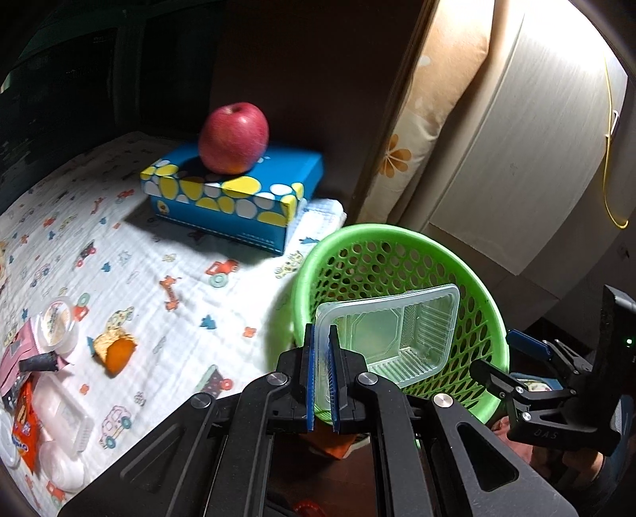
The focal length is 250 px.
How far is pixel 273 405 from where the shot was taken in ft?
0.223

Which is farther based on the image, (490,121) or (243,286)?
(490,121)

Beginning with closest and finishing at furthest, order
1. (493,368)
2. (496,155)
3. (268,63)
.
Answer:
(493,368), (268,63), (496,155)

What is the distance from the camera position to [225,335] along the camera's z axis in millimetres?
225

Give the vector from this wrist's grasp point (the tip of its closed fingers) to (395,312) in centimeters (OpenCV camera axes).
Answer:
(5.0, -0.8, 1.9)

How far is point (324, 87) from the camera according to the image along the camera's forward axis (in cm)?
27.5

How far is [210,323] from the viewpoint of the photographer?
0.230m

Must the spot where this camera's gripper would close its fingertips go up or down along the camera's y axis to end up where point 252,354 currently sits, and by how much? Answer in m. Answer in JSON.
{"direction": "down", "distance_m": 0.046}

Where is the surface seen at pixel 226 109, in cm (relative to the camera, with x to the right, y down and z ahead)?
(-10.5, -18.6, 22.3)

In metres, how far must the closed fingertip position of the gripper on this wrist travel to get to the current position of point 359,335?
0.033

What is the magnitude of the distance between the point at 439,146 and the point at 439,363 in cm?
72.2

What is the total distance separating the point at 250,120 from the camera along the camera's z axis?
224 mm

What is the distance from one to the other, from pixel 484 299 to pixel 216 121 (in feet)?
1.300

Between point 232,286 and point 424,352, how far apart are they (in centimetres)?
20.6

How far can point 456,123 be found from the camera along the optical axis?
50.0cm

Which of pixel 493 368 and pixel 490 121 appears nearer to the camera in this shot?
pixel 493 368

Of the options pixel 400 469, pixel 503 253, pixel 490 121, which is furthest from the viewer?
pixel 503 253

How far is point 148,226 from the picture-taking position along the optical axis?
29.9cm

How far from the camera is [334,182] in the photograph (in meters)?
0.376

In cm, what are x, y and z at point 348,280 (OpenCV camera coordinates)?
(4.6, 1.5, 35.2)

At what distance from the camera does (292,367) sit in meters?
0.085

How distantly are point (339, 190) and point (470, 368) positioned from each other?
321 mm

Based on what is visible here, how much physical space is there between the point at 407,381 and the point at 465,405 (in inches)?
5.49

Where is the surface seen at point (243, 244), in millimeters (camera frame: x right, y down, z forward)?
(-96, -34, 309)

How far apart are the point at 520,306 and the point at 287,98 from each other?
0.950 m

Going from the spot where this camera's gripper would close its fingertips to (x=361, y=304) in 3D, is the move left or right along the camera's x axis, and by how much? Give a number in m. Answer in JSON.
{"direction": "right", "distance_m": 0.022}

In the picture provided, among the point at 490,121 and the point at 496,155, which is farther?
the point at 496,155
